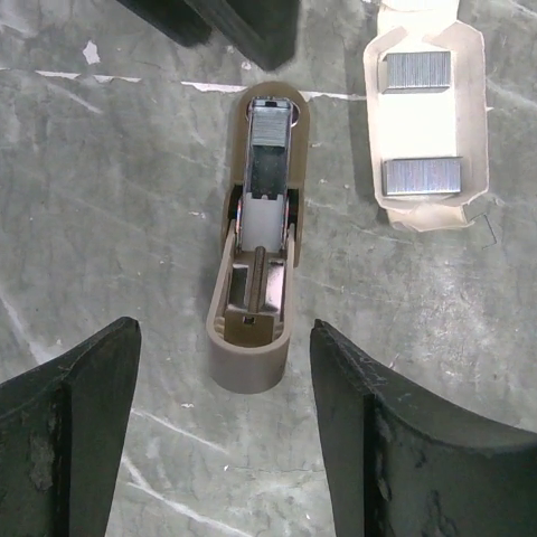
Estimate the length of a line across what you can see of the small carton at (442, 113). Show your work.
Actual size ~ 4.0 cm
Opposite edges: (369, 117), (486, 112)
Apparent size = sqrt((486 - 369)**2 + (117 - 112)**2) = 117 px
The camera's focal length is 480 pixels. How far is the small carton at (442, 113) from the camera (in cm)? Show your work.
Distance = focal length * actual size / apparent size = 480 * 4.0 / 117 = 16.4 cm
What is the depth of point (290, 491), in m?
0.193
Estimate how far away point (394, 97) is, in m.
0.177
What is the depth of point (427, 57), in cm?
16.9
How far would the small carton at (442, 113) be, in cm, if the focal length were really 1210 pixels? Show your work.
Distance = focal length * actual size / apparent size = 1210 * 4.0 / 117 = 41.4 cm
